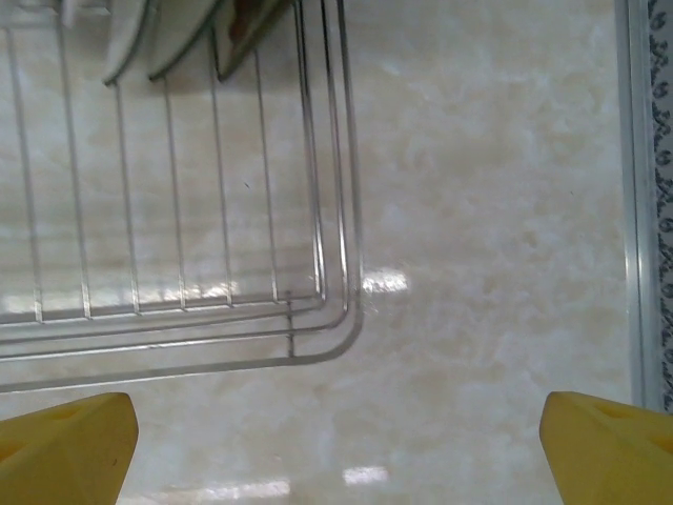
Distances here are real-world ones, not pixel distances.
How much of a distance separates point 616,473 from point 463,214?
0.254 m

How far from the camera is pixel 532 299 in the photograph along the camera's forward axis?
0.318 m

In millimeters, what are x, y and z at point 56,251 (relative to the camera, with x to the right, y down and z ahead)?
(-192, -3, 281)

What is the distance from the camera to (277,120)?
0.294 meters

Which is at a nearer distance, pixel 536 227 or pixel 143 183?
pixel 143 183

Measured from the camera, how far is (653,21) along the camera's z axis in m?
0.340

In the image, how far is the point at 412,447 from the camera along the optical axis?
1.019 ft

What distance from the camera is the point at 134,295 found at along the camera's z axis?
0.941 ft

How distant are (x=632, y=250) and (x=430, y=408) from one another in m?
0.204

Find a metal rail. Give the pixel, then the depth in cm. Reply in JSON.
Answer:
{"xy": [635, 209], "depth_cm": 32.6}

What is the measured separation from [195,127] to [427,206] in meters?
0.176

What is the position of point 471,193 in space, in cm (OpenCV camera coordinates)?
(10.2, -4.8, 31.1)

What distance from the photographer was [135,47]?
0.202 metres

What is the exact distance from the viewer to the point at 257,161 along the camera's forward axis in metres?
0.294

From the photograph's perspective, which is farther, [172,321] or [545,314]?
[545,314]

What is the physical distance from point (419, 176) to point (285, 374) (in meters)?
0.175

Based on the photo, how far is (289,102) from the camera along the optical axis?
29.5cm
